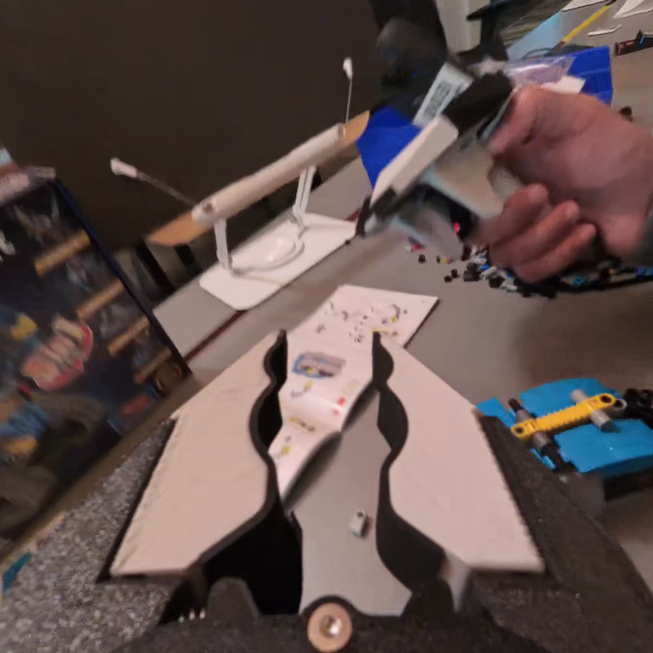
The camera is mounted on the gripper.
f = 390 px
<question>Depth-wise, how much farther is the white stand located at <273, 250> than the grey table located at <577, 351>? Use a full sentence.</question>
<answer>Compared with the grey table located at <577, 351>, the white stand located at <273, 250> is farther from the lens by 309 millimetres.</answer>
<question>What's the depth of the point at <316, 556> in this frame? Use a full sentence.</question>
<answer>Along the camera's viewing axis, the point at <316, 556> is 245 millimetres out.</answer>
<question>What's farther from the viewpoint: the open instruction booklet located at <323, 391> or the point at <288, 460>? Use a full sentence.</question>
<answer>Of the open instruction booklet located at <323, 391> and the point at <288, 460>, the one with the larger depth is the open instruction booklet located at <323, 391>.</answer>
